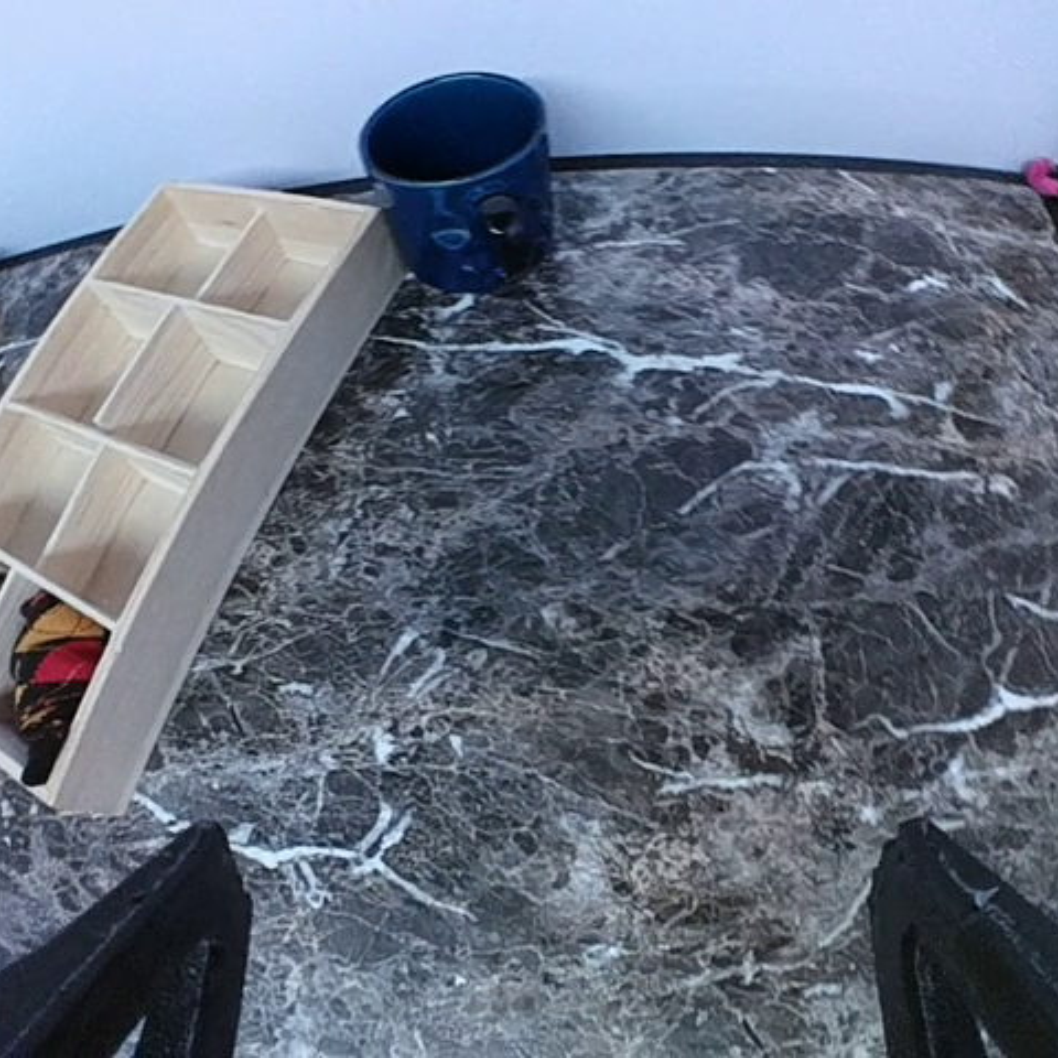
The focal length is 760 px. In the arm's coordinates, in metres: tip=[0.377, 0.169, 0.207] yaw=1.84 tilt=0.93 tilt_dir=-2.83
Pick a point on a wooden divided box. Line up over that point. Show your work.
Wooden divided box: at (126, 468)
Where the gripper would land: (591, 901)
Offset right in the picture ≈ -0.226 m
Offset up in the picture ≈ 0.186 m
Picture right, in the arm's axes = (cos(yaw), sin(yaw)) = (cos(1.84), sin(1.84)) = (-0.266, 0.964)
Picture up, in the arm's axes = (-sin(yaw), cos(yaw)) = (-0.964, -0.266)
Move = offset right × picture right + offset up × picture up = -0.226 × (-0.266, 0.964) + 0.186 × (-0.964, -0.266) = (-0.119, -0.267) m
Target = tip + move = (0.377, 0.169) + (-0.119, -0.267) = (0.258, -0.098) m
Length of the move = √((-0.119)² + (-0.267)²) = 0.292 m
Lined up before the move (within 0.02 m)? 0.292 ≥ 0.02, so no
